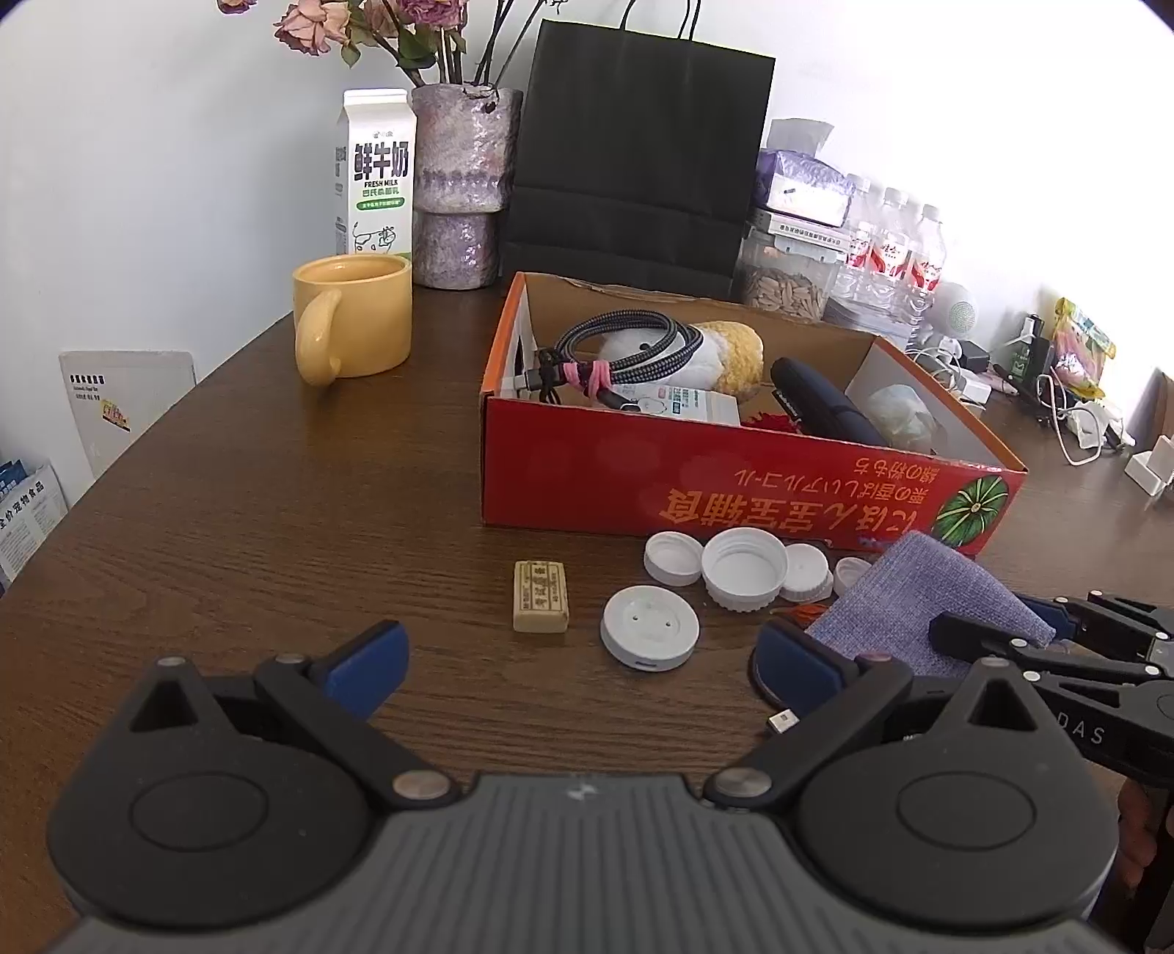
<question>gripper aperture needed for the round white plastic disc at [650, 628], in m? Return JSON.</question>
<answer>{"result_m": 0.041}</answer>
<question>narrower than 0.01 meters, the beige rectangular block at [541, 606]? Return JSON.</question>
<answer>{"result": false}</answer>
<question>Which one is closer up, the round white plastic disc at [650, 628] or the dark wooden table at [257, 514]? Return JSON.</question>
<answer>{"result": "round white plastic disc"}</answer>
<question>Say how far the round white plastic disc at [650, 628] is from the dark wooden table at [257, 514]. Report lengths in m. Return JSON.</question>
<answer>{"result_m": 0.207}</answer>
